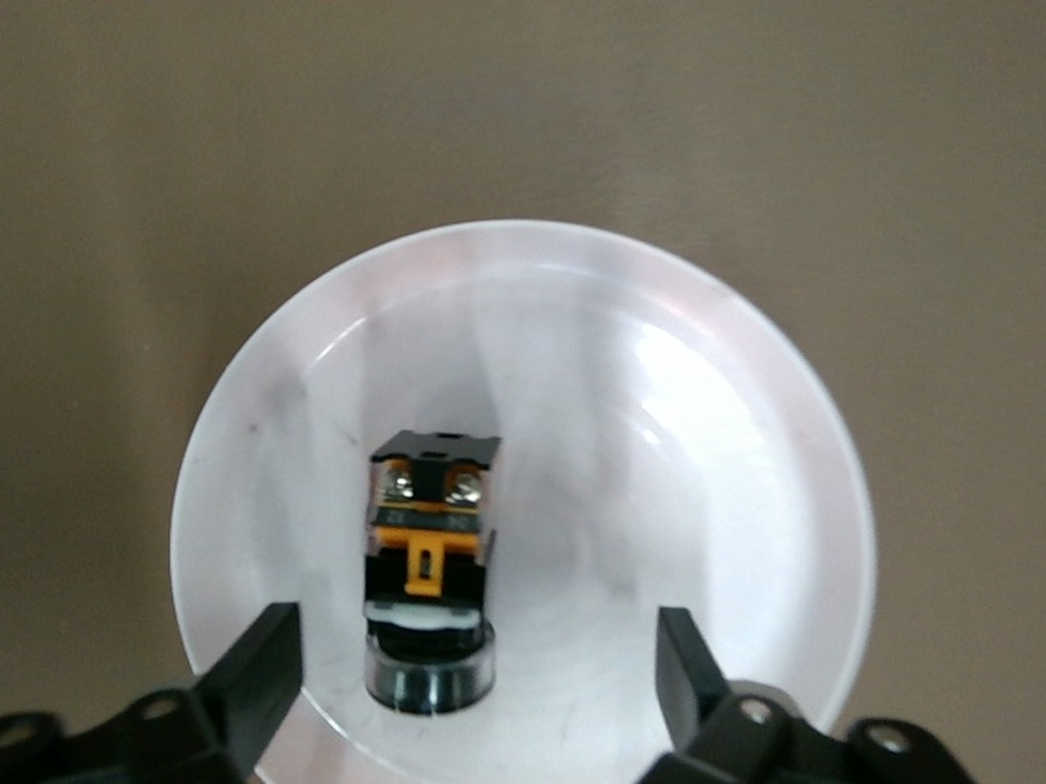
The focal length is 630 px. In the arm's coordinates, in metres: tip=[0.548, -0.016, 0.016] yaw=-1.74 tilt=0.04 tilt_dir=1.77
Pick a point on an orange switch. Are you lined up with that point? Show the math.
Orange switch: at (430, 547)
Where the gripper would land: (485, 624)
Gap right in the image ≈ -0.011 m
Gap up in the image ≈ 0.027 m
Image right, in the arm's axes = (cos(yaw), sin(yaw)) = (cos(-1.74), sin(-1.74)) = (-0.168, -0.986)
Image up, in the arm's axes = (-sin(yaw), cos(yaw)) = (0.986, -0.168)
Move = gap right × image right + gap up × image up = -0.011 × (-0.168, -0.986) + 0.027 × (0.986, -0.168) = (0.028, 0.006) m
New position = tip + move = (0.548, -0.016) + (0.028, 0.006) = (0.576, -0.010) m
Length of the move = √(0.028² + 0.006²) = 0.029 m
Lined up (within 0.02 m)? 0.029 ≥ 0.02, so no
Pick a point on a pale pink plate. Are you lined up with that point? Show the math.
Pale pink plate: at (688, 409)
Where the gripper would land: (485, 624)
Gap right in the image ≈ 0.056 m
Gap up in the image ≈ 0.053 m
Image right, in the arm's axes = (cos(yaw), sin(yaw)) = (cos(-1.74), sin(-1.74)) = (-0.168, -0.986)
Image up, in the arm's axes = (-sin(yaw), cos(yaw)) = (0.986, -0.168)
Move = gap right × image right + gap up × image up = 0.056 × (-0.168, -0.986) + 0.053 × (0.986, -0.168) = (0.043, -0.064) m
New position = tip + move = (0.548, -0.016) + (0.043, -0.064) = (0.591, -0.080) m
Length of the move = √(0.043² + (-0.064)²) = 0.077 m
Lined up (within 0.02 m)? 0.077 ≥ 0.02, so no
